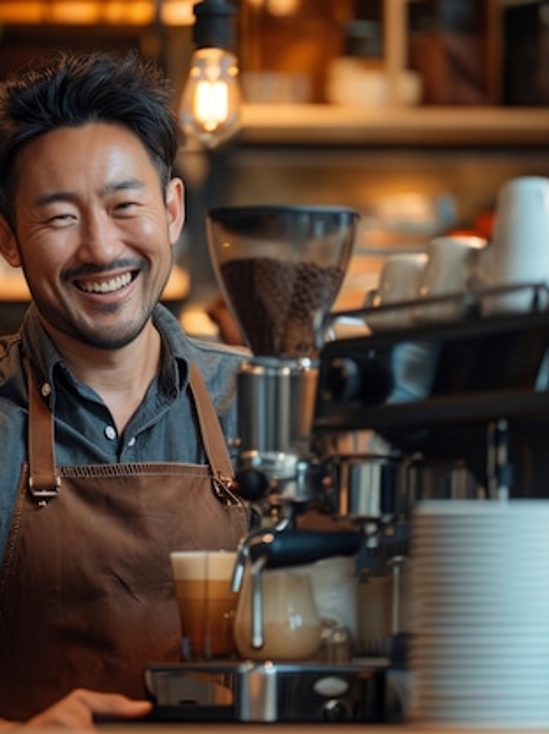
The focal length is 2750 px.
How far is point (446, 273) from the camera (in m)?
2.690
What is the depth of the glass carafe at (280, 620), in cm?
280.7
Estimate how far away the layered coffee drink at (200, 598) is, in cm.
296.0
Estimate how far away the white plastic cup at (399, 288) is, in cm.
288.2
